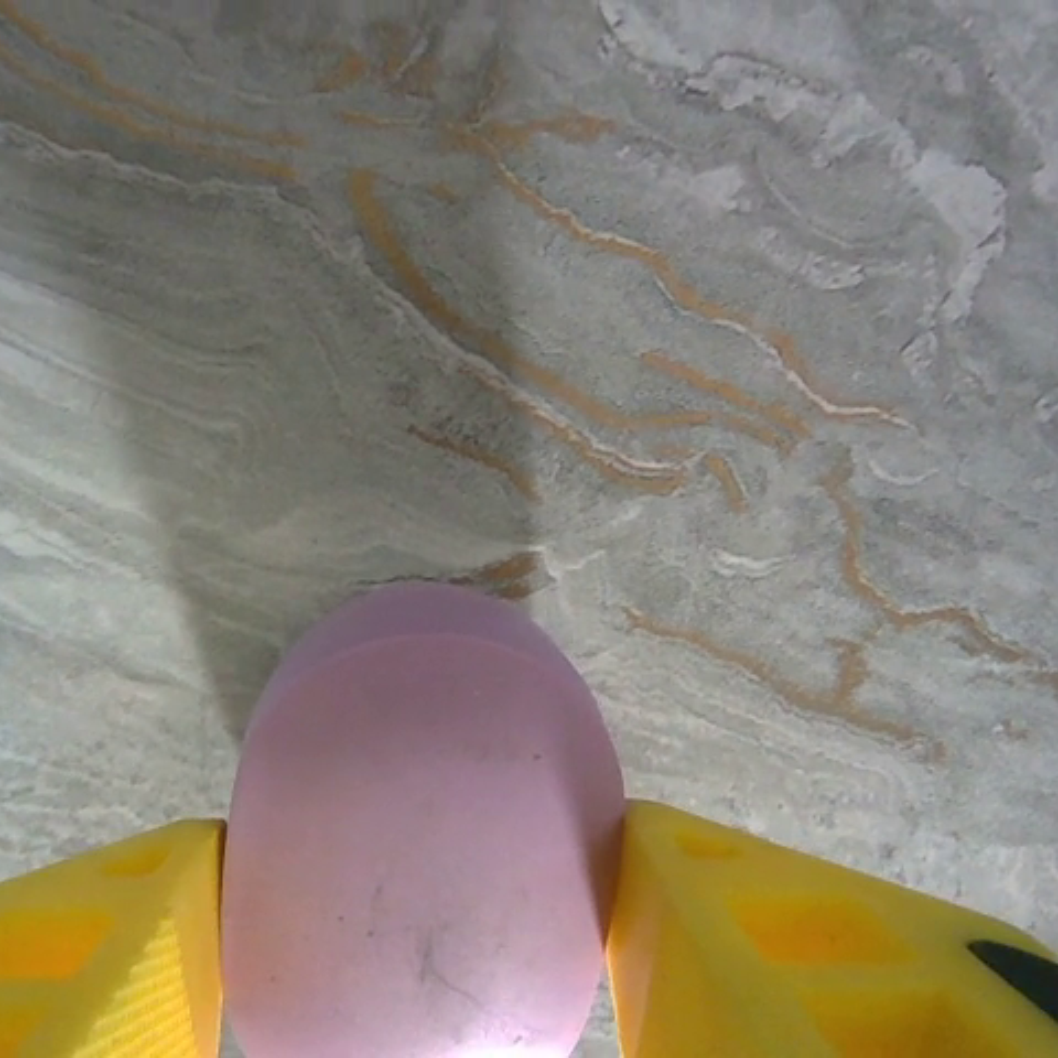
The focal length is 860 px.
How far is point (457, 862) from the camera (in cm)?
8.0
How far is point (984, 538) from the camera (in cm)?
10.7
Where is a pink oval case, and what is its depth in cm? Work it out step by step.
Location: (422, 847)
Edges: (230, 821), (620, 821)
Size in pixels = 620 - 230 = 390 px
Real size ≈ 3.8 cm
Distance = focal length * real size / size in pixels = 860 * 3.8 / 390 = 8.4 cm
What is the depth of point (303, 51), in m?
0.094
